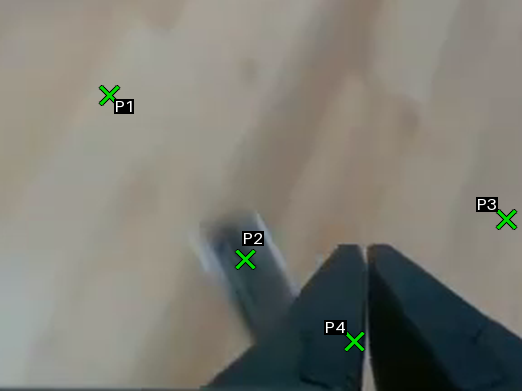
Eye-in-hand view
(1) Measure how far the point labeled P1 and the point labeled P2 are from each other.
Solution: 5 inches.
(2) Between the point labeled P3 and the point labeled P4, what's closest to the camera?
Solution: The point labeled P4.
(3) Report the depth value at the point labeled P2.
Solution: 12 inches.
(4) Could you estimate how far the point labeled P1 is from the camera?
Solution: 13 inches.
